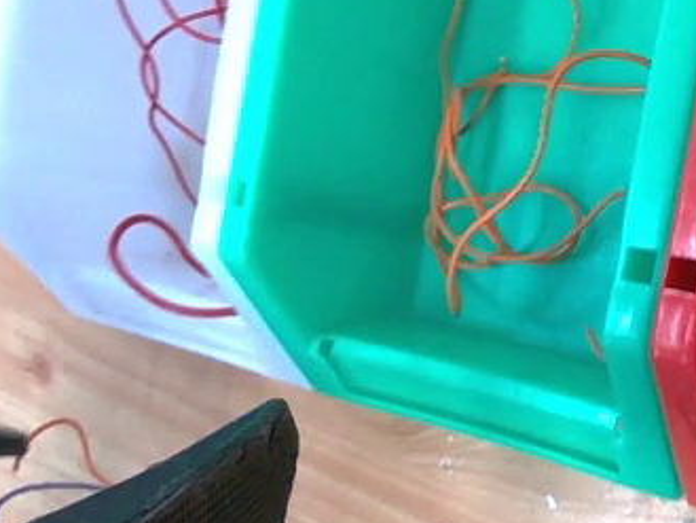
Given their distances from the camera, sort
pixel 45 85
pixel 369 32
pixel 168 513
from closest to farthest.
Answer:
pixel 168 513
pixel 369 32
pixel 45 85

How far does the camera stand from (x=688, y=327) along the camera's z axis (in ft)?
0.548

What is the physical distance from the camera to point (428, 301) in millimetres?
295

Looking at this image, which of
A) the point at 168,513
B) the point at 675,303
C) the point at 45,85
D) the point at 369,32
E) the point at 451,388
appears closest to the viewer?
the point at 168,513

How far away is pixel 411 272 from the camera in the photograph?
294 mm

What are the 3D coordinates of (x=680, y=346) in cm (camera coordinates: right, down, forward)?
(6.4, 1.6, 16.8)

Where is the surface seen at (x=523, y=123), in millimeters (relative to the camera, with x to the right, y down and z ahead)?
(55, -43, 278)

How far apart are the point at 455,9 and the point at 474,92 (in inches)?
1.02

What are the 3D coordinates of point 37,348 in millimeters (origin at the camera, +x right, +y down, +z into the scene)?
(-132, 39, 433)

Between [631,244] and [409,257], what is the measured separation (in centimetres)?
12.3

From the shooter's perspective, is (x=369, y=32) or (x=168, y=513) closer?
(x=168, y=513)

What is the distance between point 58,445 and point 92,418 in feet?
0.082

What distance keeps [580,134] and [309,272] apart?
0.293 ft

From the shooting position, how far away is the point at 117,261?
11.43 inches

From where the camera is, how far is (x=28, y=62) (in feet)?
1.068

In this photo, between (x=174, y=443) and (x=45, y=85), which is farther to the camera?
(x=174, y=443)

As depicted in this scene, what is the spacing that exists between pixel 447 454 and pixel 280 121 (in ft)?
0.393

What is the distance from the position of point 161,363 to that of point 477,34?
0.602ft

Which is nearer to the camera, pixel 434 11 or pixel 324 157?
pixel 324 157

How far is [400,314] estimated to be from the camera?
0.294 m

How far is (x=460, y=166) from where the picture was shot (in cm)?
28.2

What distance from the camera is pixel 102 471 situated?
1.313ft

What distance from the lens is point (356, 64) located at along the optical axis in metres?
0.262
